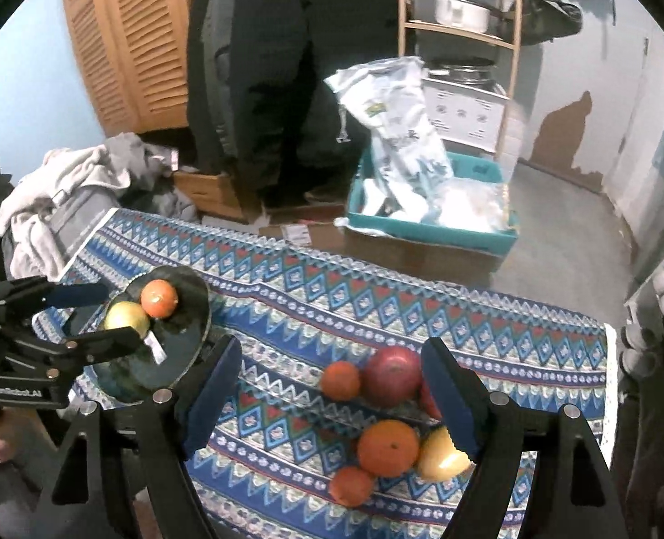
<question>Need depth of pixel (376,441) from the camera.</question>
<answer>24.5 centimeters</answer>
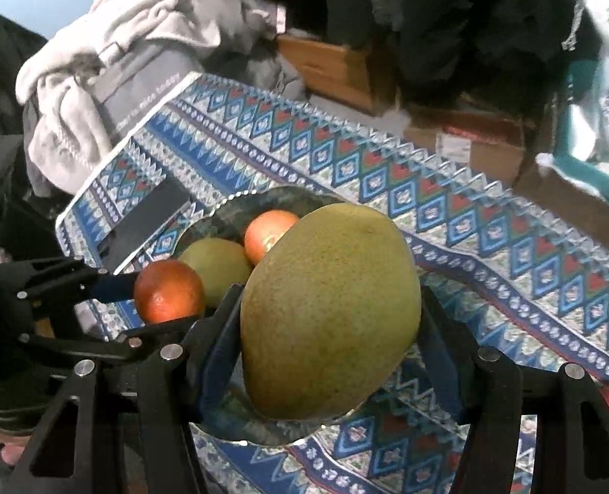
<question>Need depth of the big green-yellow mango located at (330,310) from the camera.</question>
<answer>8.2 centimeters</answer>
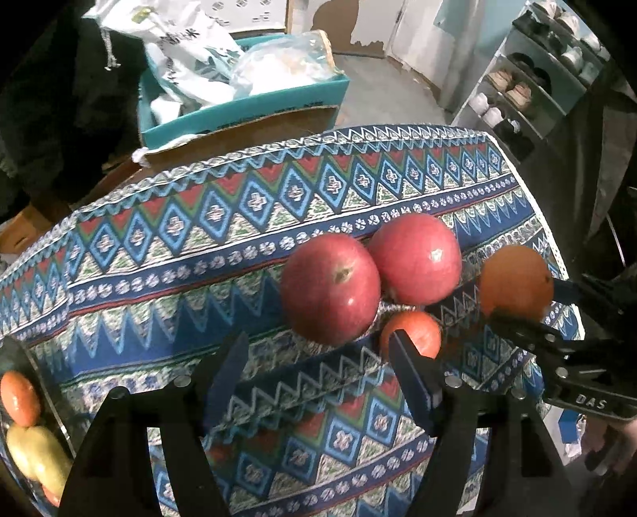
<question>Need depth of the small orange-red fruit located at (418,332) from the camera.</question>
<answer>15.4 centimeters</answer>
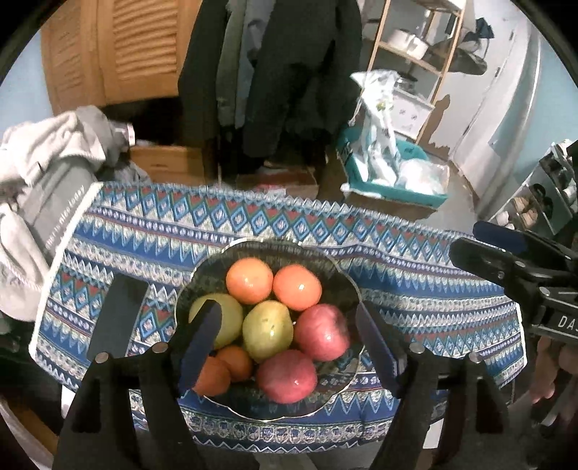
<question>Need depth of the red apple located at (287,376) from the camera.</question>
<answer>19.7 centimeters</answer>
